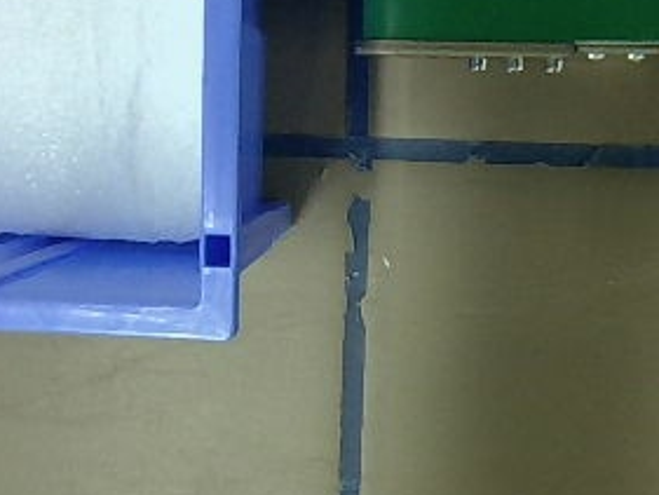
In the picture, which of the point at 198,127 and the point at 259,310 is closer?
the point at 198,127

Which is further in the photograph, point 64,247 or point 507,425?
point 507,425

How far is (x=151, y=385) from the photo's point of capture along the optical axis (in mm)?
507

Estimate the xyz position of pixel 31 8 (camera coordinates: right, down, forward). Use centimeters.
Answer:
(-12.1, -9.7, 45.9)

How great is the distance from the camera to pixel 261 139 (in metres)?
0.469

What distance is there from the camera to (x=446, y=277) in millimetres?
489

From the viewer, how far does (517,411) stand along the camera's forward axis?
494mm

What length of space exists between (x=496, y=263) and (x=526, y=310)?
1.01 inches

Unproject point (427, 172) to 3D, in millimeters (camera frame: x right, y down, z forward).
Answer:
(44, -33, 485)

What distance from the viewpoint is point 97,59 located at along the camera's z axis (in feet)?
1.507

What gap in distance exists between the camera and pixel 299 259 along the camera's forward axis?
1.621 feet

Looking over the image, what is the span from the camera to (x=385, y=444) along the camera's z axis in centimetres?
50.1

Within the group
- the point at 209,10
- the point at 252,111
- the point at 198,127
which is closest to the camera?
the point at 209,10

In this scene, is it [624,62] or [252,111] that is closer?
[252,111]

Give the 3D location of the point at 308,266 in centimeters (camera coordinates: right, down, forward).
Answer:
(-0.9, 0.9, 49.4)

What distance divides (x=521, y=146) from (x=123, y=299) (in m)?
0.201

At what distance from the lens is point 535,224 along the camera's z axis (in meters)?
0.483

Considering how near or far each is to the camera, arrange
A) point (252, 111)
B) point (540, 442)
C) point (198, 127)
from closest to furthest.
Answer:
1. point (252, 111)
2. point (198, 127)
3. point (540, 442)

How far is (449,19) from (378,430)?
195mm

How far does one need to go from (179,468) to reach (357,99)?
0.189 metres

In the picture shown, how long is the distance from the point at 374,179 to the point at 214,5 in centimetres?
15.7

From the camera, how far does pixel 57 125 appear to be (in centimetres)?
46.3
